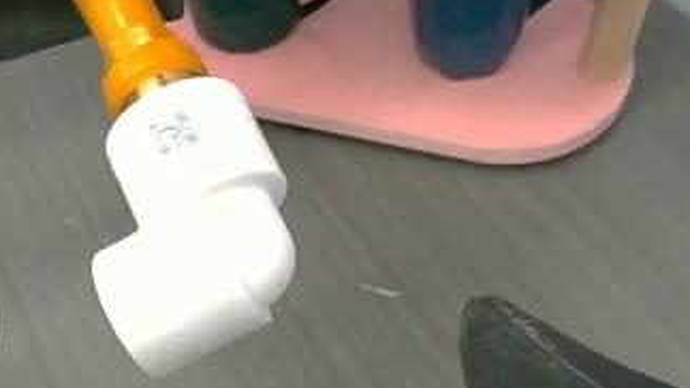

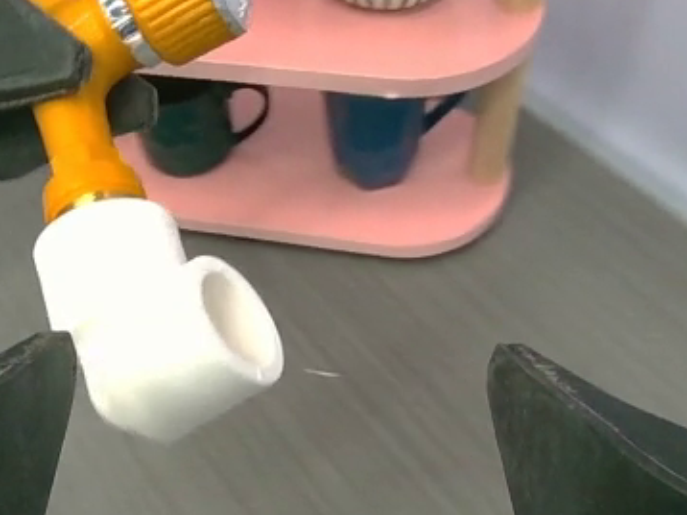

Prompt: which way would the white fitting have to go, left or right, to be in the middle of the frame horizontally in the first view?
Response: right

